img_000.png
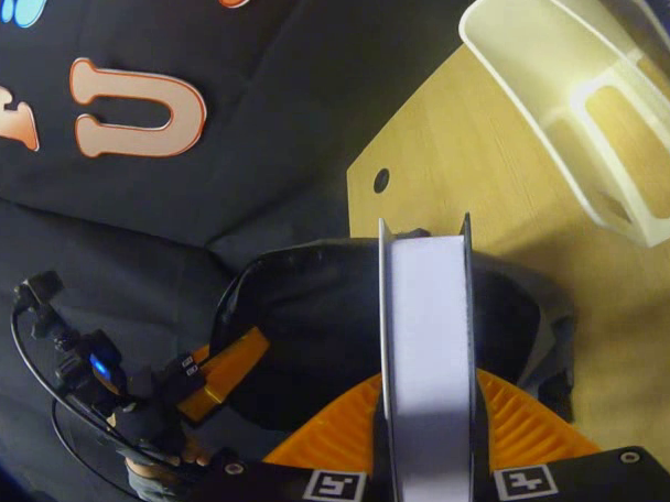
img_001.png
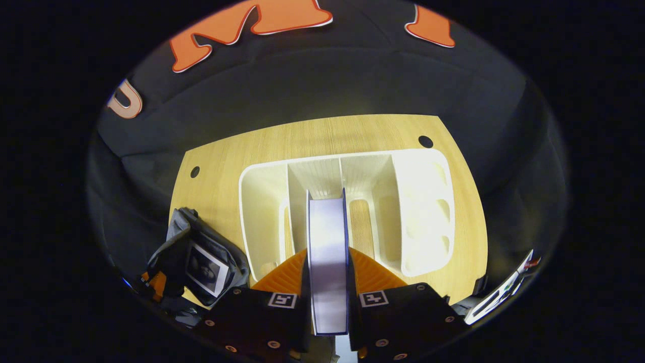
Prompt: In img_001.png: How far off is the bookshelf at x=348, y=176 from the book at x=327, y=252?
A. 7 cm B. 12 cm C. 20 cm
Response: C

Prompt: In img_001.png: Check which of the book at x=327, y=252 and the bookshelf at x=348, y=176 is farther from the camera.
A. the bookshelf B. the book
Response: A

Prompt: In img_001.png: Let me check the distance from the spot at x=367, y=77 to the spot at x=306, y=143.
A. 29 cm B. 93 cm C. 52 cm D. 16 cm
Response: A

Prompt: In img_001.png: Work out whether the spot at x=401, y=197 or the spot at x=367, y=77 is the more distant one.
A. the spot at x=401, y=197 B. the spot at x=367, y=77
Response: B

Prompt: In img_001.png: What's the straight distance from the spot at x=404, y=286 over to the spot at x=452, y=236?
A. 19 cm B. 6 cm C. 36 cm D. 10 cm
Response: A

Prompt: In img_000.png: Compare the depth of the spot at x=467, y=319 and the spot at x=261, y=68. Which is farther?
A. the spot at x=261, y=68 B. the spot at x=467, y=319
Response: A

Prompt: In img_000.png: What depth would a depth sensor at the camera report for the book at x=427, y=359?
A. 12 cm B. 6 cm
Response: A

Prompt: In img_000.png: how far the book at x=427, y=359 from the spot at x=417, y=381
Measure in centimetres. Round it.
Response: 1 cm

